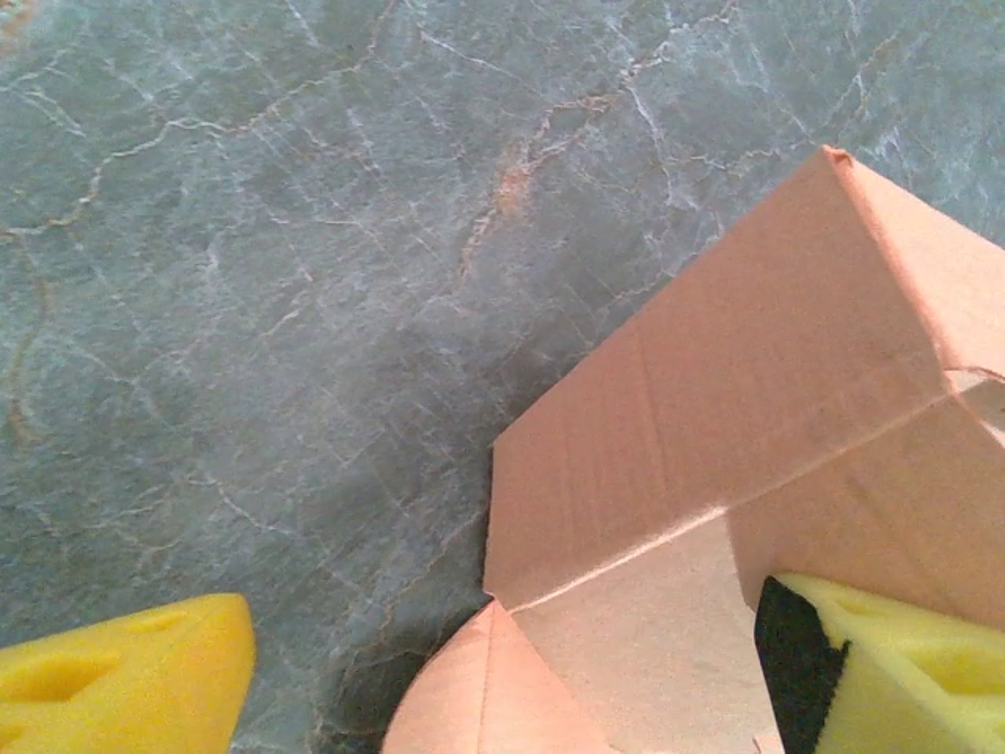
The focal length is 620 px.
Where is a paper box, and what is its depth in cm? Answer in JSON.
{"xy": [793, 412], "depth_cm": 8.4}
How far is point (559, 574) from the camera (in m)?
0.117
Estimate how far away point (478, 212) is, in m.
0.166
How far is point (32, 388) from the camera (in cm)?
11.5
